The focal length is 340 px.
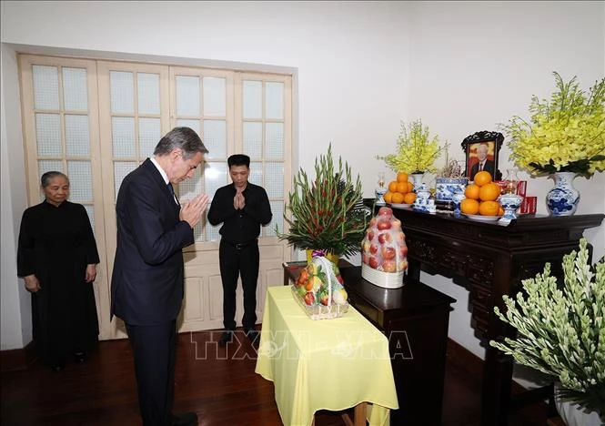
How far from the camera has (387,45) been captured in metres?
3.34

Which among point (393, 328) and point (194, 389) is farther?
point (194, 389)

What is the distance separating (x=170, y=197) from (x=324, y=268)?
86 centimetres

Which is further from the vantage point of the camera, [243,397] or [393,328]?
[243,397]

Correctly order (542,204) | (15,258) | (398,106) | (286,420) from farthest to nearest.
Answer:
(398,106) > (15,258) > (542,204) > (286,420)

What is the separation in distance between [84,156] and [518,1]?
11.6 feet

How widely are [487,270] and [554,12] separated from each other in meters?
1.59

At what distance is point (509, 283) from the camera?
1.63m

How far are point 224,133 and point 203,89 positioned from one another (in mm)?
434

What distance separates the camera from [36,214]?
2.62 meters

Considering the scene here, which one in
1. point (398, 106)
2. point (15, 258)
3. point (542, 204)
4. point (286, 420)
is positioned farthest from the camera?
point (398, 106)

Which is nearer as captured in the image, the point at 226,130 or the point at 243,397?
the point at 243,397

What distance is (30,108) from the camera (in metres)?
2.87

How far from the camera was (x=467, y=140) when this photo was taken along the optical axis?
251 cm

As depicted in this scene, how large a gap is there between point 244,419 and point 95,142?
255 cm

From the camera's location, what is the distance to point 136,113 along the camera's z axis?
10.1 feet

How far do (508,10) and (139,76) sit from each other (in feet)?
9.62

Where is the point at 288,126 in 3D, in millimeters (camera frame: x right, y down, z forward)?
(-136, -856, 3424)

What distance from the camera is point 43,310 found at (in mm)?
2678

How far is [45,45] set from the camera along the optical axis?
265cm

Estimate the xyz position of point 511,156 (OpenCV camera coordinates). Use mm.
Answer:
(1213, -330, 1993)

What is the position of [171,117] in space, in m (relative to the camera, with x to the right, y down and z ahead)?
(-1.20, -0.87, 3.15)

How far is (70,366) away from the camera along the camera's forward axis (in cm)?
277
